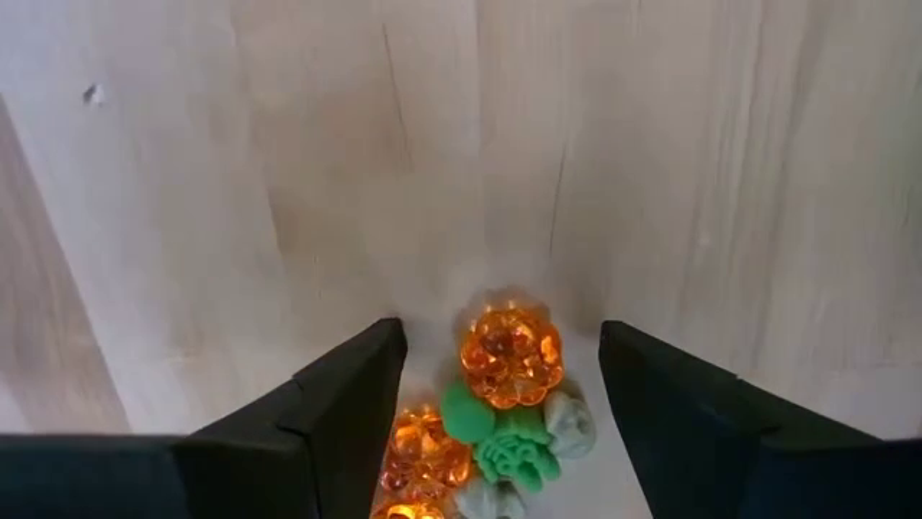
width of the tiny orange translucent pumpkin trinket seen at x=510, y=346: 0.022 metres
